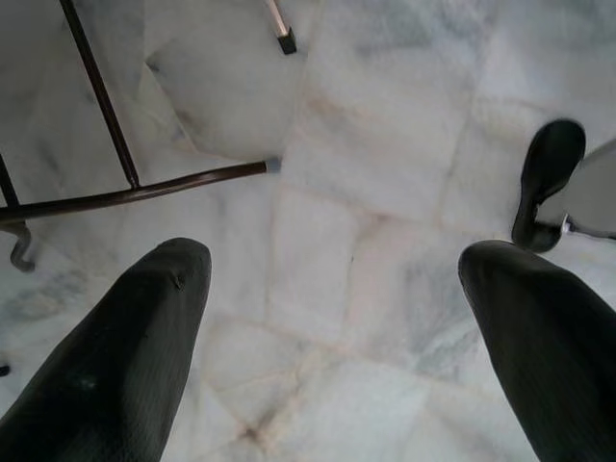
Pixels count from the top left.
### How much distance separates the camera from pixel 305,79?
65.6 cm

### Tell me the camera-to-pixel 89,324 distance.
6.2 cm

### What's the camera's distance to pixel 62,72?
84.2 cm

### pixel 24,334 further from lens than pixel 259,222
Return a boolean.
True

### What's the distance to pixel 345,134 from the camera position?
64.6 cm

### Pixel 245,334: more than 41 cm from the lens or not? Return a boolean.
True

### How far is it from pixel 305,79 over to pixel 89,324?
65.3 cm

